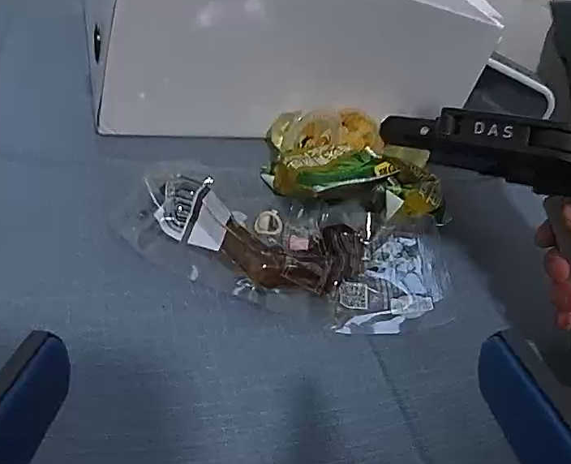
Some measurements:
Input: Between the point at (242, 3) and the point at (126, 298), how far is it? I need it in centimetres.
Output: 16.8 cm
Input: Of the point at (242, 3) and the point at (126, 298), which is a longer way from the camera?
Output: the point at (242, 3)
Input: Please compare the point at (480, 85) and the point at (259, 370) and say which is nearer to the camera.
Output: the point at (259, 370)
